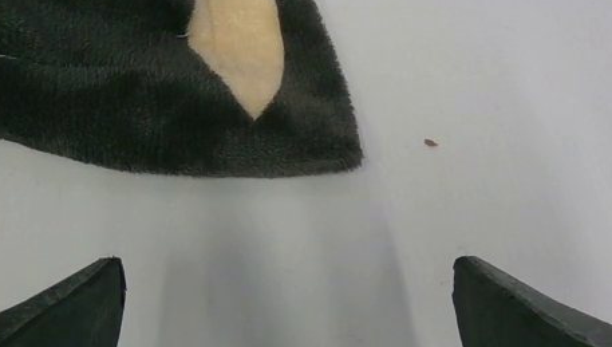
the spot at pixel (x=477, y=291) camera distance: 13.0 cm
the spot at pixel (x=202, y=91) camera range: 18.7 cm
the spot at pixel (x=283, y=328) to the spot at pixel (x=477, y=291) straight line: 7.3 cm
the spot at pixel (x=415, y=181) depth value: 20.9 cm
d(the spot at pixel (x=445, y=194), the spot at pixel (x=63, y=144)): 13.0 cm
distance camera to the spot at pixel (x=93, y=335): 12.3 cm
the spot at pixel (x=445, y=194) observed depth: 20.9 cm
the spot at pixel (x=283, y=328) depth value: 18.2 cm
